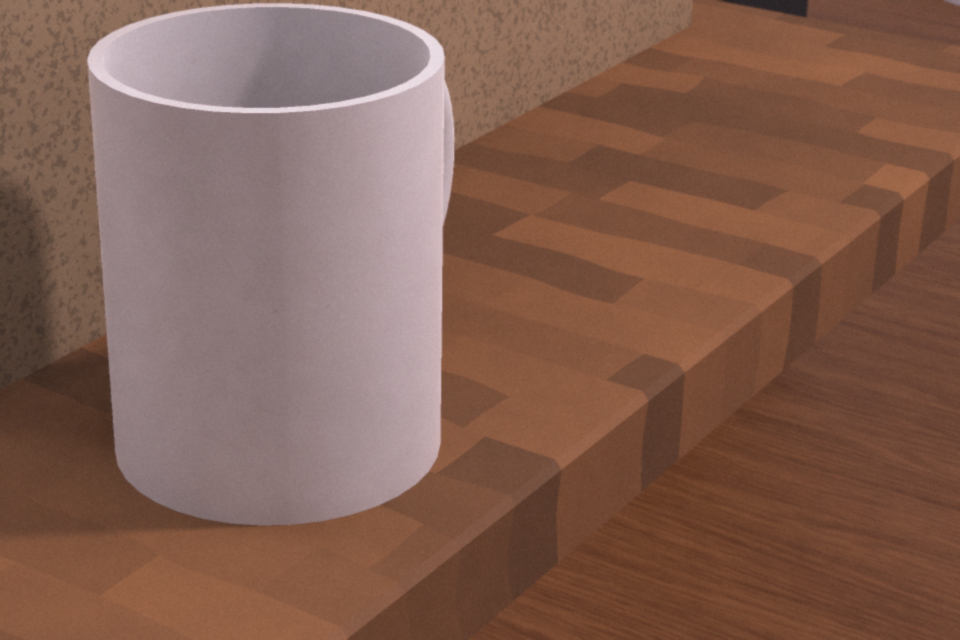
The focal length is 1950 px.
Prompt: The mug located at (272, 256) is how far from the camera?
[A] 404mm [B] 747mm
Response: [A] 404mm

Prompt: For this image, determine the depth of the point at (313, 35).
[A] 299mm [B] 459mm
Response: [B] 459mm

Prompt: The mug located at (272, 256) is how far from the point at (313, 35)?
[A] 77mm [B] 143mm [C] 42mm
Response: [A] 77mm

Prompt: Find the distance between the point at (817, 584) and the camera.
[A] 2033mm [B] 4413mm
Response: [A] 2033mm

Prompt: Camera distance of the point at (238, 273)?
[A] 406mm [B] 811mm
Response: [A] 406mm

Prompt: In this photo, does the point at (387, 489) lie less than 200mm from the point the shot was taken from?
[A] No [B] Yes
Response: [A] No

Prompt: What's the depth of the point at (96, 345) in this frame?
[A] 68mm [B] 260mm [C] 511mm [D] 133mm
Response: [C] 511mm

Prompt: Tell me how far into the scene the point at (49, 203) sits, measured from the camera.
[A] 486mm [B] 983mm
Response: [A] 486mm

